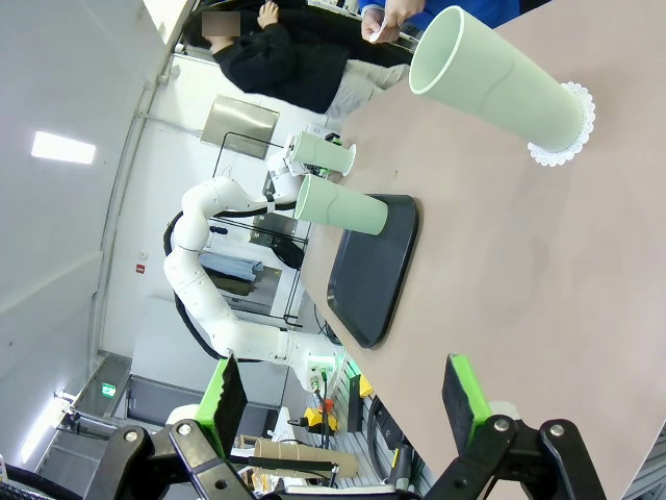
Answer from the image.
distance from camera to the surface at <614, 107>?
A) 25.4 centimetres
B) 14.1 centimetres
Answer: A
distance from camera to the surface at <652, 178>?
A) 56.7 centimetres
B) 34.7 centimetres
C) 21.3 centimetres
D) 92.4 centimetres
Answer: C
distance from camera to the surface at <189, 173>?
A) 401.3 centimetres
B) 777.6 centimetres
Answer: A
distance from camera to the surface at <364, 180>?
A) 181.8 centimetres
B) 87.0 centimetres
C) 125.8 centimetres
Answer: B
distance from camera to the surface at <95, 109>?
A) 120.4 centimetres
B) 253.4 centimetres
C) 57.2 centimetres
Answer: B
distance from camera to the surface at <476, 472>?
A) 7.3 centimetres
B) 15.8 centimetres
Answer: A
